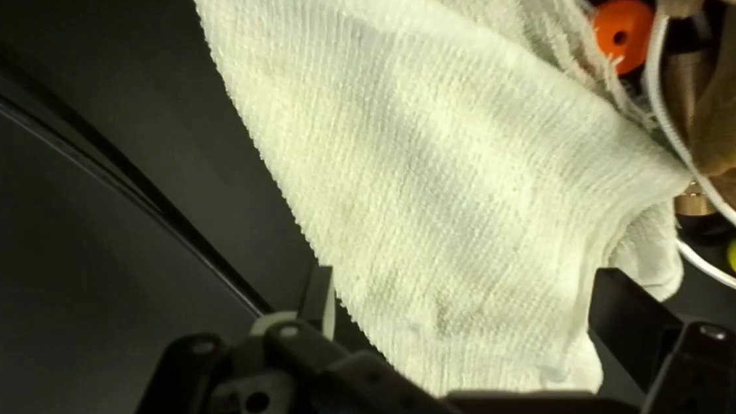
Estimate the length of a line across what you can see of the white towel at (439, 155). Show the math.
Real span ≈ 17.8 cm
Edge pixels: (304, 233), (606, 60)
Span in the image = √((606 − 304)² + (233 − 60)²) = 348 px
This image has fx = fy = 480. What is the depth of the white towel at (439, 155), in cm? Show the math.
Depth = focal length × real span / span in the image = 480 × 17.8 / 348 = 24.6 cm
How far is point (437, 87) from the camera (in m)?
0.232
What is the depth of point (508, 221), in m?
0.254
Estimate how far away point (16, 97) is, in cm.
26.6
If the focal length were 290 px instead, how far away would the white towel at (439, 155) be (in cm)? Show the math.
Depth = focal length × real span / span in the image = 290 × 17.8 / 348 = 14.8 cm
